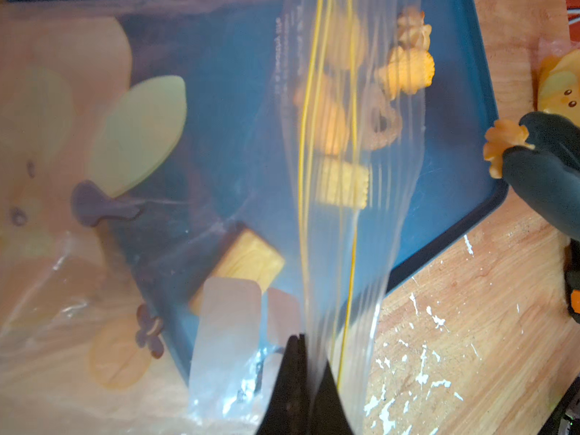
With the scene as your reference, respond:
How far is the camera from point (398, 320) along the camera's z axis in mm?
226

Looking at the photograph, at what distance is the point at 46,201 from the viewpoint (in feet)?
0.43

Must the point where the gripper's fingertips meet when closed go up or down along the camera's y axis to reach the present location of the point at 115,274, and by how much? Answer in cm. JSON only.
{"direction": "up", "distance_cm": 1.9}

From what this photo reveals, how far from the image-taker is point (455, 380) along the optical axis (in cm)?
25.9

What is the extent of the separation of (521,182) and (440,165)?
9.7 cm

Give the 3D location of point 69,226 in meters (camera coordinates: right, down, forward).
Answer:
(-0.113, 0.004, 0.135)

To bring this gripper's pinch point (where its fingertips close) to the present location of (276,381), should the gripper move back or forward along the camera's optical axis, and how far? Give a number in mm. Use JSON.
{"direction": "back", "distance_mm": 22}

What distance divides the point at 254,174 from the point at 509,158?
0.17 meters

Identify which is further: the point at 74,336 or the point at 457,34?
the point at 457,34

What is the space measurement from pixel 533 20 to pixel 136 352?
0.60 meters

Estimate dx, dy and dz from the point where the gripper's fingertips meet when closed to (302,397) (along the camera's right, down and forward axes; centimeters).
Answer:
(-0.4, 0.0, -2.6)

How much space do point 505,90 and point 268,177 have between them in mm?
356

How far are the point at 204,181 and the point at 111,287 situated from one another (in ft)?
0.24

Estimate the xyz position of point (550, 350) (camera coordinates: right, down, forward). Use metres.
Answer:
(0.397, 0.190, 0.345)

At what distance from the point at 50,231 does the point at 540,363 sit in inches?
22.03

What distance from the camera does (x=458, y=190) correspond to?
0.25 metres

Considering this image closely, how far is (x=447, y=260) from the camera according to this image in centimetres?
25.2

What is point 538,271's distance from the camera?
333 mm

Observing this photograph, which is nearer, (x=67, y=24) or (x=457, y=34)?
(x=67, y=24)

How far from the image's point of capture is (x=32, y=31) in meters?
0.13

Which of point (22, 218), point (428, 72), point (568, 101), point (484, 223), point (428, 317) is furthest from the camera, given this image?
point (568, 101)

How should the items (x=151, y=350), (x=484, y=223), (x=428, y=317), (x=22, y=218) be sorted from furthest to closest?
(x=484, y=223) > (x=428, y=317) > (x=151, y=350) > (x=22, y=218)

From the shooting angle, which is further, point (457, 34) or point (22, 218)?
point (457, 34)

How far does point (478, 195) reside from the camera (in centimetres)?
26.8

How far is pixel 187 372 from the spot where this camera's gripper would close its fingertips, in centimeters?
10.2

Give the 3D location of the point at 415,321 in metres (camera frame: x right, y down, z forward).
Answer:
(0.125, 0.096, 0.235)

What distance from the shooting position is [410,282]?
0.760 ft
